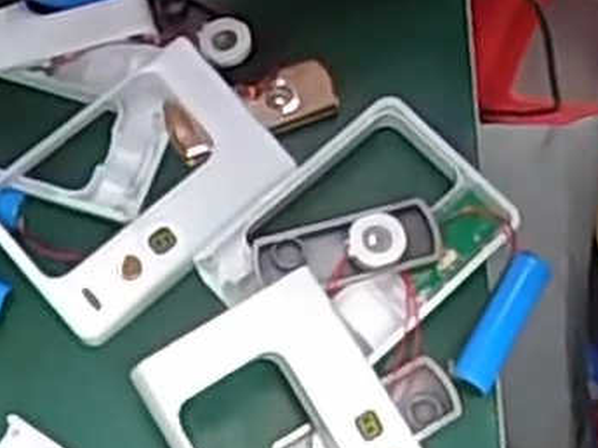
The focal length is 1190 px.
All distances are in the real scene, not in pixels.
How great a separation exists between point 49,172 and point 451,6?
163 mm

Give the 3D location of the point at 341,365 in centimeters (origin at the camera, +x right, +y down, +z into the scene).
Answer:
(1.3, 4.4, 37.9)

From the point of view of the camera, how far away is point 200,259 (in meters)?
0.41

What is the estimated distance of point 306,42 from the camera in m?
0.44

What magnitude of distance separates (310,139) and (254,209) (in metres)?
0.04

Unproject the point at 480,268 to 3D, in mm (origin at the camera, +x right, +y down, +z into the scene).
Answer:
(61, 15, 403)

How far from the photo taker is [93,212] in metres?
0.41

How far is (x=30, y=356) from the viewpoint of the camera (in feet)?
1.31

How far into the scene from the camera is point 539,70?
3.650ft

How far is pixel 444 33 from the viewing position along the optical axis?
1.473 ft

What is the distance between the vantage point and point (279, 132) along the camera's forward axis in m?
0.43

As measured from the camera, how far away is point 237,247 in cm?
40.7

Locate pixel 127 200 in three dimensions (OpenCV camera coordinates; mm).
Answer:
(-59, -8, 416)

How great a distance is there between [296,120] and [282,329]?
0.09 m

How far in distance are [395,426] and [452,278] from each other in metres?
0.06

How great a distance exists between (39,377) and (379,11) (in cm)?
18.1

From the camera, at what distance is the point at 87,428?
0.39 metres

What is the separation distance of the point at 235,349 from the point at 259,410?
41mm
